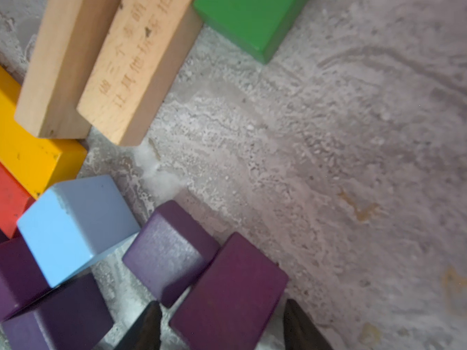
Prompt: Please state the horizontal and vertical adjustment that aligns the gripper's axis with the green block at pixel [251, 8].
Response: right 1.0 cm / up 10.0 cm

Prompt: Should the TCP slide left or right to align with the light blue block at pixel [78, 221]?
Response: left

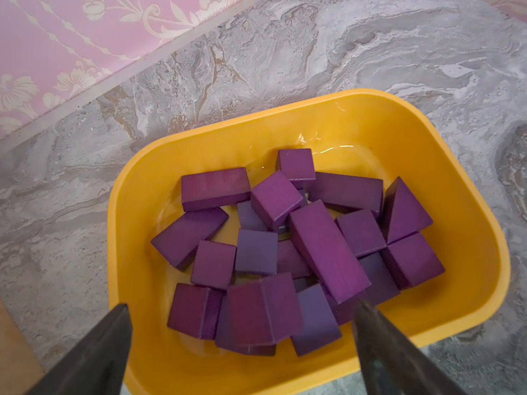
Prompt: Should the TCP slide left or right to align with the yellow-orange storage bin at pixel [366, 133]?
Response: right

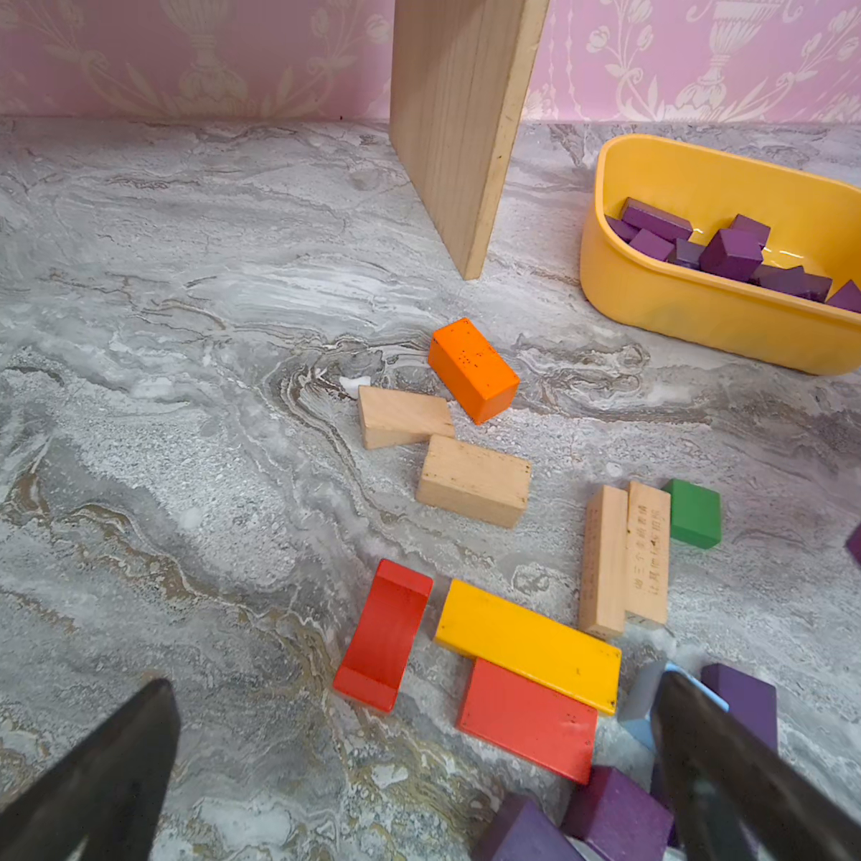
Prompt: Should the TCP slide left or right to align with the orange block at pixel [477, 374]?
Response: right

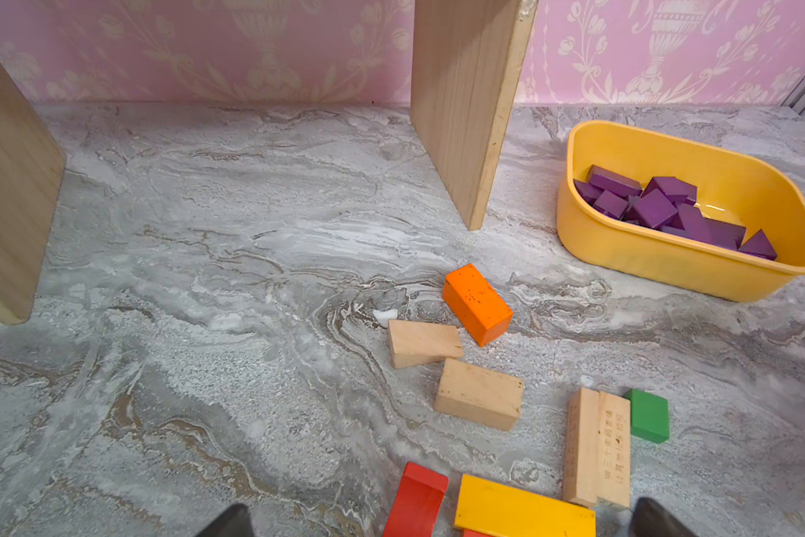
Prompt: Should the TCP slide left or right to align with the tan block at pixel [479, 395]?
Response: right

